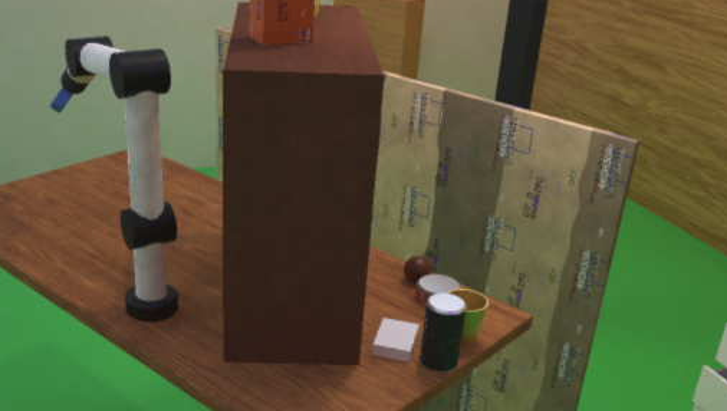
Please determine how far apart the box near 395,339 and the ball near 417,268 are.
0.24 m
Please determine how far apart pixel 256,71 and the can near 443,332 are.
0.53 m
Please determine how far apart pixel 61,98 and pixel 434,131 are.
0.85 m
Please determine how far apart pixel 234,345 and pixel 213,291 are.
0.25 m
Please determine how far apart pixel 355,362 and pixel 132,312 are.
0.42 m
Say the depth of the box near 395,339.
1.49 m
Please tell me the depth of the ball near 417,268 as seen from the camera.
1.70 m
